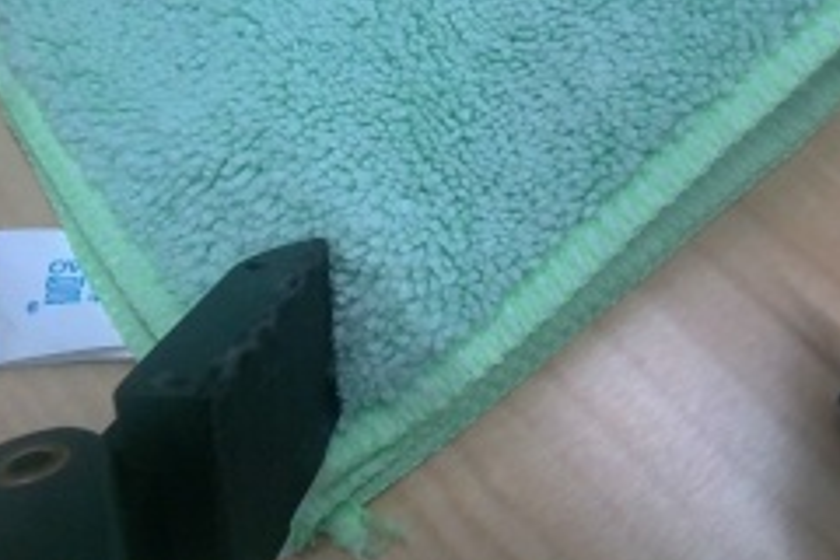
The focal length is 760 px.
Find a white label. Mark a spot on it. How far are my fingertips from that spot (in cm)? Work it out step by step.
Where the fingertips would meet: pixel (587, 292), depth ≈ 11.2 cm
White label: pixel (43, 299), depth ≈ 11.2 cm
Ahead = object depth - fingertip depth = 11.2 - 11.2 = 0.0 cm
Right of the fingertips ≈ -8.0 cm
Down from the fingertips ≈ 0.1 cm
Distance = √(ahead² + right² + down²) = √(0.0² + (-8.0)² + 0.1²) = 8.0 cm
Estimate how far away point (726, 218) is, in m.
0.12
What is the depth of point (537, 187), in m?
0.09
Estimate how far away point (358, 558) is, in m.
0.10
